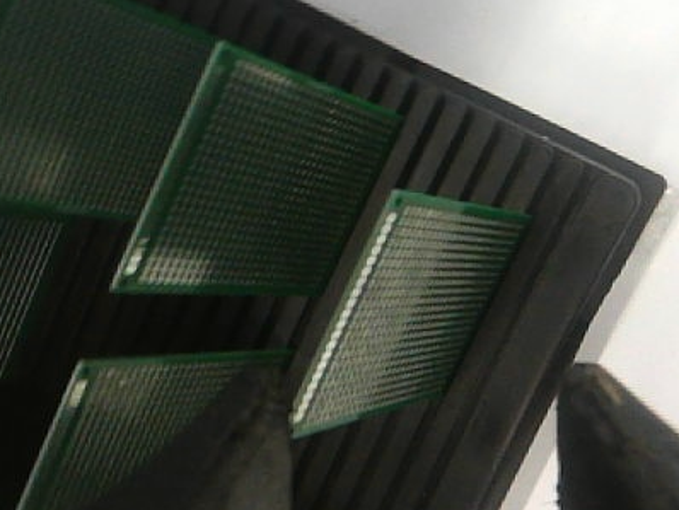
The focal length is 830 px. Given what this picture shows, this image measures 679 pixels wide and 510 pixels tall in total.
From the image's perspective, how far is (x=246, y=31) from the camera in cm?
25.8

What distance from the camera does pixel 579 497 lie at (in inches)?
4.25

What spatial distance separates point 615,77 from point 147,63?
143 millimetres

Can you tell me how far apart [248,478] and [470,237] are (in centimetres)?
12.2

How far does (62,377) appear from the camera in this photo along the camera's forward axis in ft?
0.932

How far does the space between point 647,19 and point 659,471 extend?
0.206 metres

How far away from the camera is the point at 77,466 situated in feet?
0.694

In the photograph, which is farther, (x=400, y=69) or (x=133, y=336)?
(x=133, y=336)

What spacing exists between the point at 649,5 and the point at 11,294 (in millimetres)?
222

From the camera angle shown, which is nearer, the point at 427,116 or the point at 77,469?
the point at 77,469

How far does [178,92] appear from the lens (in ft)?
0.823

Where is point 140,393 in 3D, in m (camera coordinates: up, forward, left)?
(-0.035, 0.219, 0.050)

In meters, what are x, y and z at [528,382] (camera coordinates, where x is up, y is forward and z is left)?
(-0.036, 0.236, -0.054)

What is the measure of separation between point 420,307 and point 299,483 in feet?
0.277

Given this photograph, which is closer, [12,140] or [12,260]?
[12,140]

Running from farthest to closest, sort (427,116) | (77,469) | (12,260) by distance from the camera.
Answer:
1. (12,260)
2. (427,116)
3. (77,469)

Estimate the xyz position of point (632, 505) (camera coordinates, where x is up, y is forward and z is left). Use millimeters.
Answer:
(-27, 90, -32)

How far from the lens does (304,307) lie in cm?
25.8

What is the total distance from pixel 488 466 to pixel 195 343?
0.099 metres

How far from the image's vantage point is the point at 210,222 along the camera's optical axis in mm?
208

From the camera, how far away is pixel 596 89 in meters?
0.261

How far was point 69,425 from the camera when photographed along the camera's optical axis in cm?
20.2

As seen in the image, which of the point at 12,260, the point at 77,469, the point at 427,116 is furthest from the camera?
the point at 12,260
